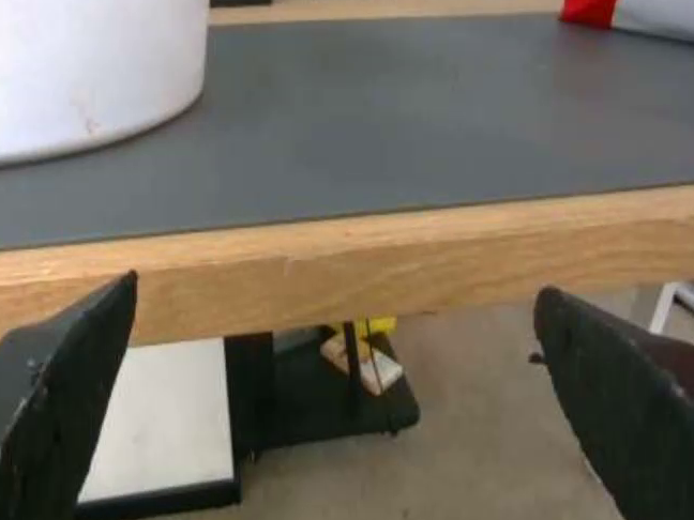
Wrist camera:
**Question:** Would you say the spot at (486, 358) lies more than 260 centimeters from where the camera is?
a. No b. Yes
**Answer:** a

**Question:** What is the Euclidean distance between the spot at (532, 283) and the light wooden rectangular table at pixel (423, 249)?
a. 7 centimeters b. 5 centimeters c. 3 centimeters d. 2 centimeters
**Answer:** b

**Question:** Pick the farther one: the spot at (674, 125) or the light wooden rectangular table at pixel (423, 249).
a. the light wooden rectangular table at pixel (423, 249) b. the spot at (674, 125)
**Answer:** b

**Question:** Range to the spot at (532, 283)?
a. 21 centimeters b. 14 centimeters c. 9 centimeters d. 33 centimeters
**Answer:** a

